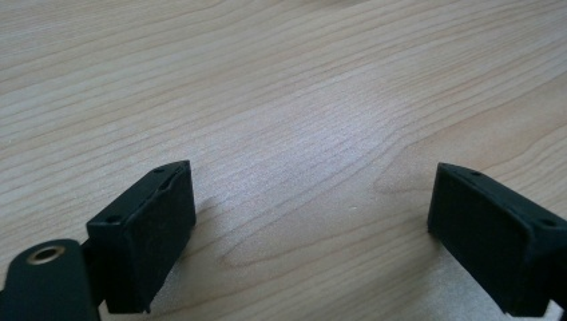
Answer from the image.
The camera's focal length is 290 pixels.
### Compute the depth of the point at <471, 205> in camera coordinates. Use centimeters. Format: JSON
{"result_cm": 7.3}

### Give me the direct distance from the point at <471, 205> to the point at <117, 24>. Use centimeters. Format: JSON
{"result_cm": 17.5}

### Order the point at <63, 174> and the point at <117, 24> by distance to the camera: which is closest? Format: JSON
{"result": "point at <63, 174>"}

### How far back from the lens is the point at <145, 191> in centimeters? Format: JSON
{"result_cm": 7.1}

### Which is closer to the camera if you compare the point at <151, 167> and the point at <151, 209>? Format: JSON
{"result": "point at <151, 209>"}

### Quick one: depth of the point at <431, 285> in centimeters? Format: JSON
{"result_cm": 9.4}

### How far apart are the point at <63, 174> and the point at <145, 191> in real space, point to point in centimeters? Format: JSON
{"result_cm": 6.5}

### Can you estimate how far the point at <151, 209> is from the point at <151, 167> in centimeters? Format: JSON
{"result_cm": 5.0}

